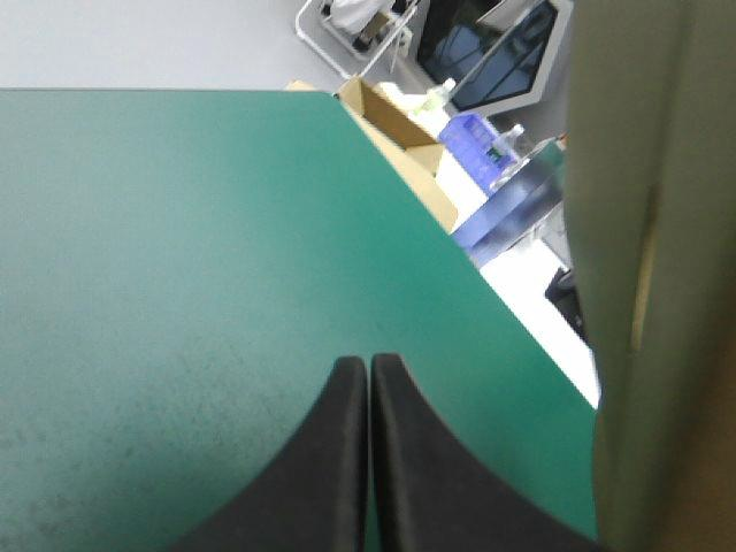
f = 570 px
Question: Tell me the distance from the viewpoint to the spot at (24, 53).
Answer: ~57.5 cm

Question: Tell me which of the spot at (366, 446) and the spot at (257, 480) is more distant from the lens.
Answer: the spot at (366, 446)

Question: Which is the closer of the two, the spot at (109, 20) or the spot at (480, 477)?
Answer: the spot at (480, 477)

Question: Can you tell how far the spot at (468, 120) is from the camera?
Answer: ~115.3 cm

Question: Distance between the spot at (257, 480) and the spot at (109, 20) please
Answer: ~76.5 cm

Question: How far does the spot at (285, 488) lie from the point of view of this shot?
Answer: ~7.1 cm

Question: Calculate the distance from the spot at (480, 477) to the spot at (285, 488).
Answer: ~2.5 cm

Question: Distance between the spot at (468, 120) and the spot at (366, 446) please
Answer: ~111.2 cm

